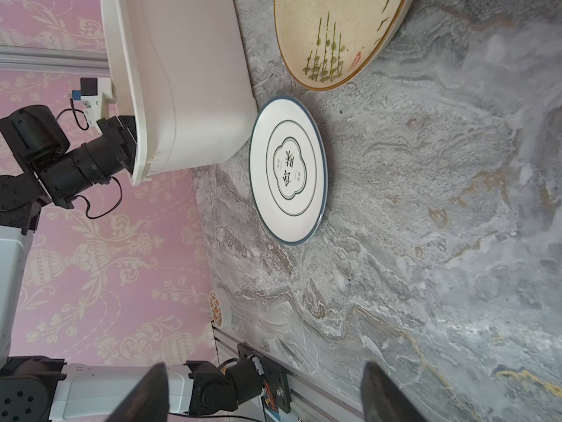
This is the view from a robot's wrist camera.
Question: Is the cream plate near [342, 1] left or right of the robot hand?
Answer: Right

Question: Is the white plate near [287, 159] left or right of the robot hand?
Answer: Right

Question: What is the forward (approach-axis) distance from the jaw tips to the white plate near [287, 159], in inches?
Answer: 12.5 in

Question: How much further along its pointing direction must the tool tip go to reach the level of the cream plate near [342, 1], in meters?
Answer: 0.267 m

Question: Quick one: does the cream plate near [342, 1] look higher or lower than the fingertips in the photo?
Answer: Higher

